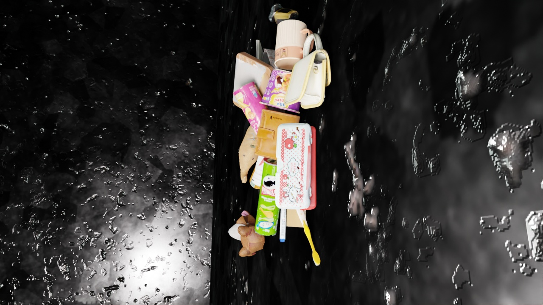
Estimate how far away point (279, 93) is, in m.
0.983
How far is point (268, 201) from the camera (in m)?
1.126
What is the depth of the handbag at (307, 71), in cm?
90.2
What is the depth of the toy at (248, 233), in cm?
139.8
